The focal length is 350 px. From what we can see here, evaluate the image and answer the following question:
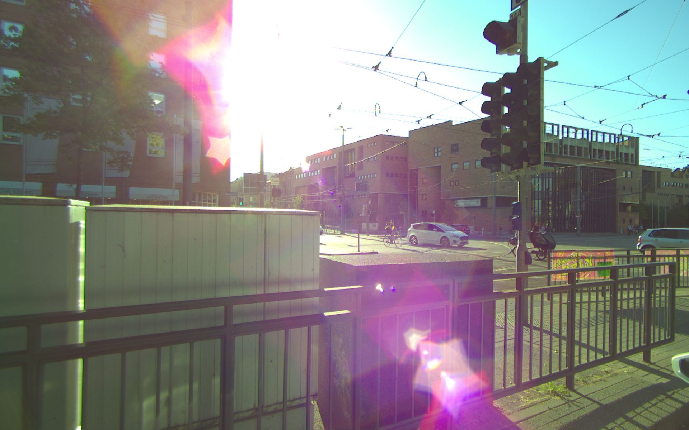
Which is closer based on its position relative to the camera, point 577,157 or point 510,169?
point 510,169

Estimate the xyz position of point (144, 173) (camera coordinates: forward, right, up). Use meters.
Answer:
(24.90, -14.28, 3.00)

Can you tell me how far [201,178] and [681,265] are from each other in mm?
26621

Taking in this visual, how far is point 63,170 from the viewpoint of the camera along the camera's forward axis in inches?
892

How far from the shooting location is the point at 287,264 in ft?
41.4

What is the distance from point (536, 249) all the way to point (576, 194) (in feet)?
168

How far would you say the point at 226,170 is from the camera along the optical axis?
90.3 ft

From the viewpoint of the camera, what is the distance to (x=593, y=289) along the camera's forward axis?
8109 millimetres

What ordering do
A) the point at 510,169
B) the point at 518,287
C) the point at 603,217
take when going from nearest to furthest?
the point at 510,169 < the point at 518,287 < the point at 603,217

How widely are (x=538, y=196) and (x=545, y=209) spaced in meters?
2.70

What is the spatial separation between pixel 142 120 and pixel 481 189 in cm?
6028

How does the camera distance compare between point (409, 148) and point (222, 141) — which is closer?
point (222, 141)

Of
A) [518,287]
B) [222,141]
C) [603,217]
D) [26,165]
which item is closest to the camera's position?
[518,287]

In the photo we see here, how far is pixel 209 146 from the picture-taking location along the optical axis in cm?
2696

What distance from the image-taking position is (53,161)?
73.3 feet

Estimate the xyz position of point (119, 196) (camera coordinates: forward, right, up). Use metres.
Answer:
(24.09, -15.50, 1.37)

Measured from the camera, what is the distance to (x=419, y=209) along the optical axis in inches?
2948

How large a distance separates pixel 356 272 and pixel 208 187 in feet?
65.1

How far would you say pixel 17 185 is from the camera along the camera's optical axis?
21.3 metres

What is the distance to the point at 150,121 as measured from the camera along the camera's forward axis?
1361 centimetres

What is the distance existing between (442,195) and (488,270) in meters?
61.2

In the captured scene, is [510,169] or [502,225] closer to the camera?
[510,169]

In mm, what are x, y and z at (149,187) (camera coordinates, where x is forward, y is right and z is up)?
(24898, -13911, 2009)
